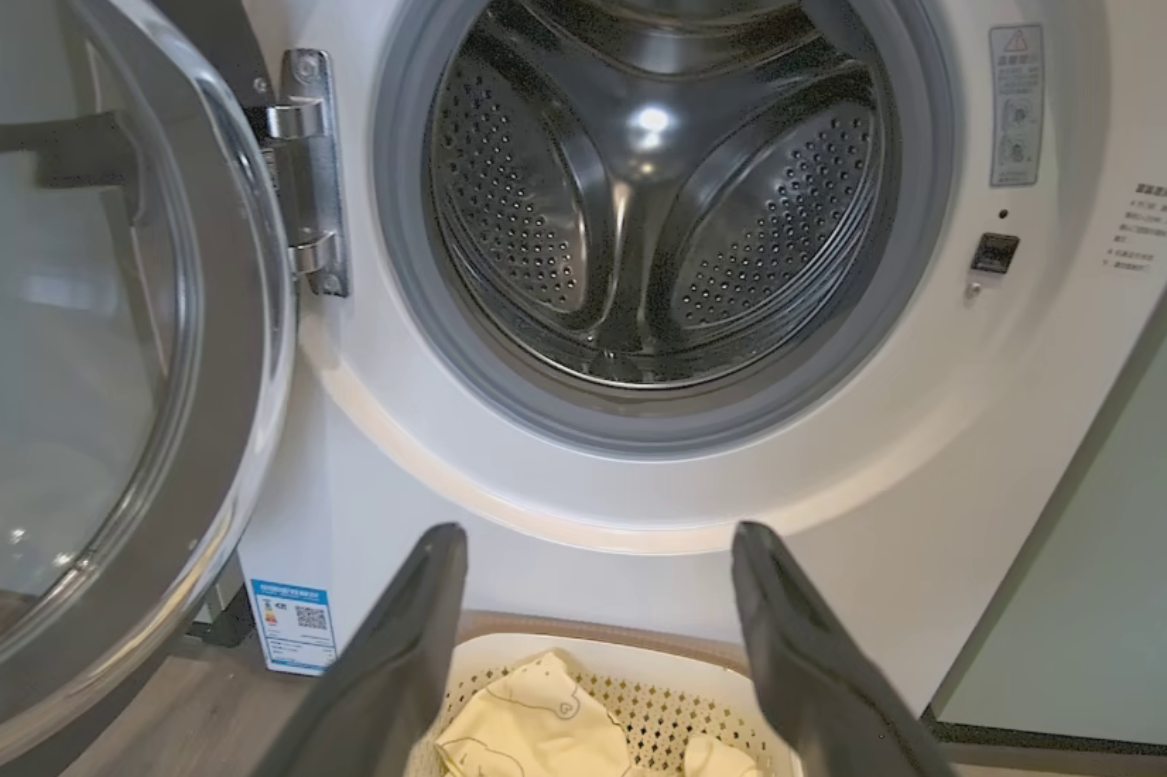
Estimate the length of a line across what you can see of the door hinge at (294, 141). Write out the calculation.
Physical size ≈ 13.6 cm
Edge pixels: (284, 54), (314, 292)
Size in the image = sqrt((314 - 284)^2 + (292 - 54)^2) = 240 px
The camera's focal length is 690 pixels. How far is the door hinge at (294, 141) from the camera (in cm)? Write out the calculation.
Depth = focal length * physical size / size in the image = 690 * 13.6 / 240 = 39.1 cm
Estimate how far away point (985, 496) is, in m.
0.462
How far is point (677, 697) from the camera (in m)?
0.567
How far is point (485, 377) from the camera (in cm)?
46.9
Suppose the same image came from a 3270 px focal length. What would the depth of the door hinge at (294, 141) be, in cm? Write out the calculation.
Depth = focal length * physical size / size in the image = 3270 * 13.6 / 240 = 185.3 cm
